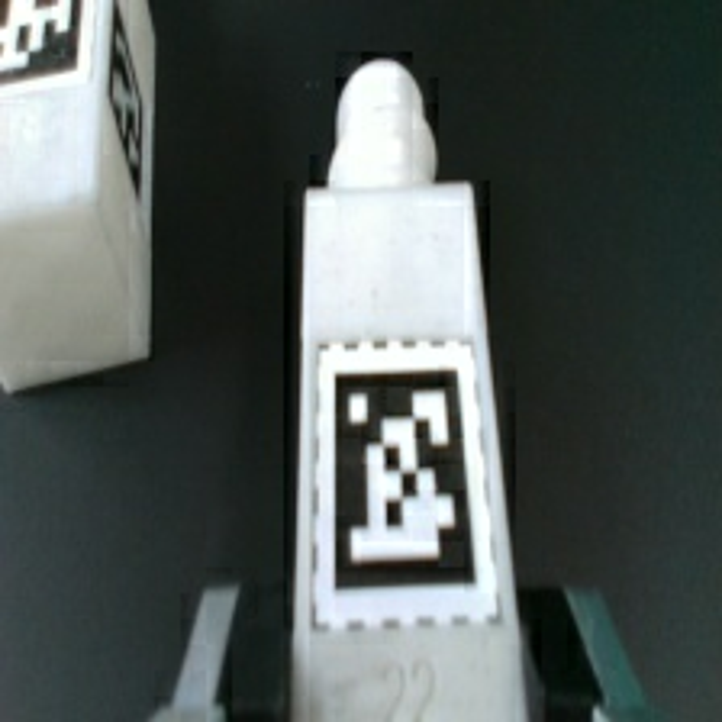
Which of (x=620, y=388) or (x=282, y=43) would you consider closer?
(x=620, y=388)

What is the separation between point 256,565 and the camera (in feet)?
0.329

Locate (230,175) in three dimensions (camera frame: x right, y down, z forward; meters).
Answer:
(-0.035, -0.026, 0.131)

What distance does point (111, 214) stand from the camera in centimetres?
9.7

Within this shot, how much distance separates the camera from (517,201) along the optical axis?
131mm

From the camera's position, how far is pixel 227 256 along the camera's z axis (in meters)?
0.123

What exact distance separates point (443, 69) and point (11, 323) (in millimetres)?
111

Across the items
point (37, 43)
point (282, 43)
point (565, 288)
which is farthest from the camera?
point (282, 43)

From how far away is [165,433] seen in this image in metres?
0.108

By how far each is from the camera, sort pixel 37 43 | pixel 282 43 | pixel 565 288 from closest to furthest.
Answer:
1. pixel 37 43
2. pixel 565 288
3. pixel 282 43

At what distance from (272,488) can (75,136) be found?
5.2cm

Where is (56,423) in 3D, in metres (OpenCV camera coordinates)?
(-0.065, 0.008, 0.108)

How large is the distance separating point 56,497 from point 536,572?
97 mm

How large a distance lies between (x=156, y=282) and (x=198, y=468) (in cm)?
3.1

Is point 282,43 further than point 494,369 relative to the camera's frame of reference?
Yes

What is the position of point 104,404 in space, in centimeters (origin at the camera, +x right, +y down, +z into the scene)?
(-5.6, 0.6, 11.0)

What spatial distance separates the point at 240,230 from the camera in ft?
0.412

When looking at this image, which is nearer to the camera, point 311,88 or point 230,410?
point 230,410

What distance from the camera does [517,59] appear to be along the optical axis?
148 mm

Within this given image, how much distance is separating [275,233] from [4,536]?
6.6 cm

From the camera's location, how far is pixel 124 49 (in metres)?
0.115

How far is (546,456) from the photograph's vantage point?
10.9cm

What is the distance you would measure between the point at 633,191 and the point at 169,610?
0.124 meters
